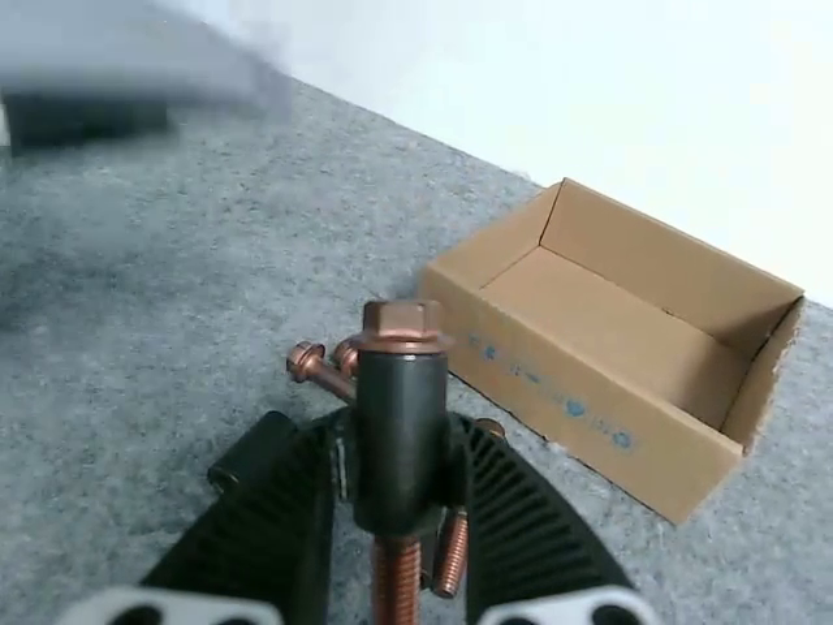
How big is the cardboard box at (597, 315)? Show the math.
Physical size ≈ 15.3 cm
Edges: (474, 236), (762, 421)
Size in the image = √((762 − 474)² + (421 − 236)²) = 342 px
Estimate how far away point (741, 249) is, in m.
0.42
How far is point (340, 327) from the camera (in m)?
0.30
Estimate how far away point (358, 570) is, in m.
0.21
